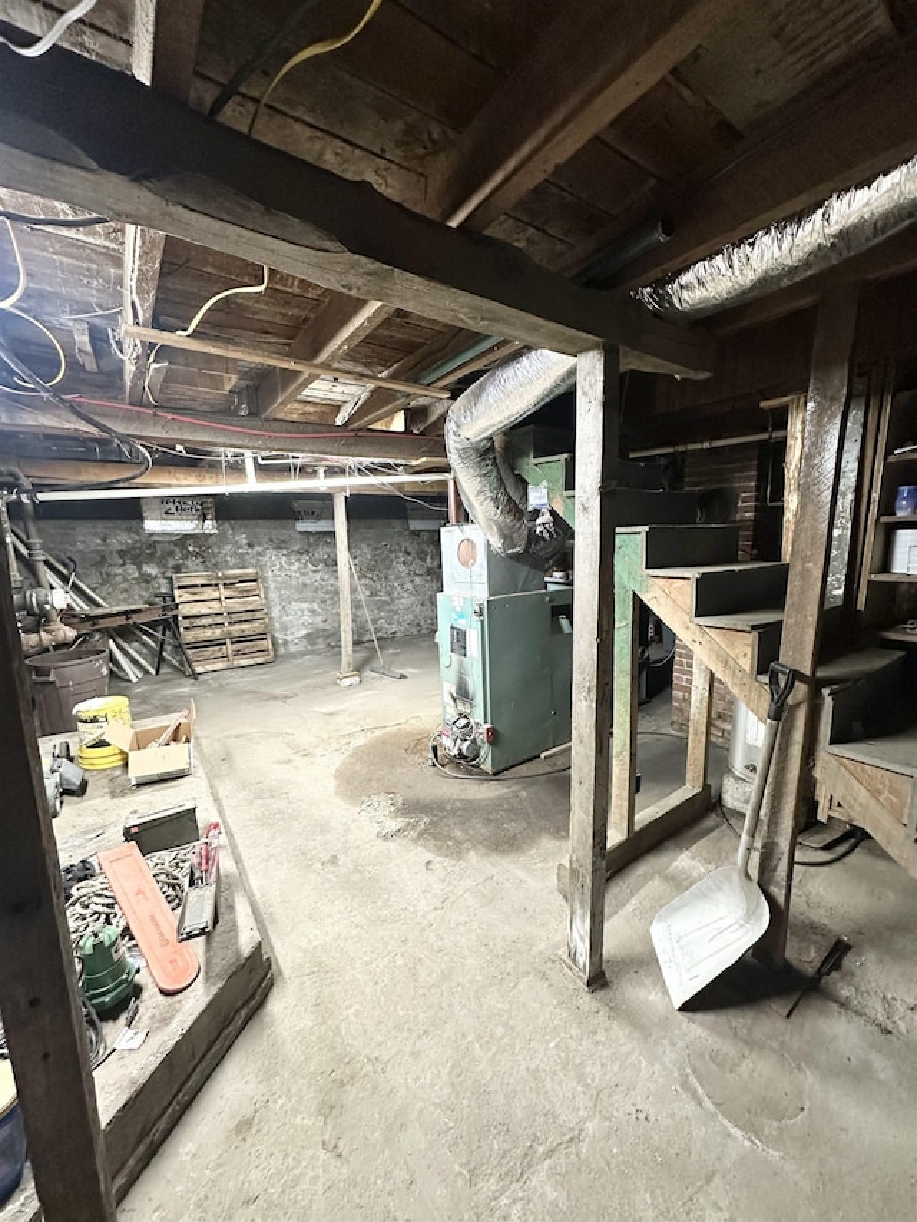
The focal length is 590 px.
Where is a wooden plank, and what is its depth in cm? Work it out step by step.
Position in the image: (807, 606)
Endpoints: (767, 961), (847, 285)
Apparent size = √((847 - 767)² + (961 - 285)²) = 681 px
Physical size ≈ 195.0 cm
Depth = focal length × physical size / apparent size = 590 × 195.0 / 681 = 168.9 cm
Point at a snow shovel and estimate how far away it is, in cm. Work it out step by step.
Position in the image: (722, 891)
Endpoints: (677, 1009), (794, 674)
Apparent size = √((794 - 677)² + (1009 - 674)²) = 355 px
Physical size ≈ 112.4 cm
Depth = focal length × physical size / apparent size = 590 × 112.4 / 355 = 186.8 cm
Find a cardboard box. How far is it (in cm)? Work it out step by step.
Position in the image: (156, 755)
Endpoints: (115, 745), (192, 742)
Apparent size = √((192 - 115)² + (745 - 742)²) = 77 px
Physical size ≈ 37.2 cm
Depth = focal length × physical size / apparent size = 590 × 37.2 / 77 = 285.0 cm
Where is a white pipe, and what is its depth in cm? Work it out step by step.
Position in the image: (242, 489)
Endpoints: (36, 497), (449, 477)
Apparent size = √((449 - 36)² + (497 - 477)²) = 413 px
Physical size ≈ 275.0 cm
Depth = focal length × physical size / apparent size = 590 × 275.0 / 413 = 392.9 cm
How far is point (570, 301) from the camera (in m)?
1.513
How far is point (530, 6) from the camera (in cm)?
107.7
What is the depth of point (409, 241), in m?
1.276
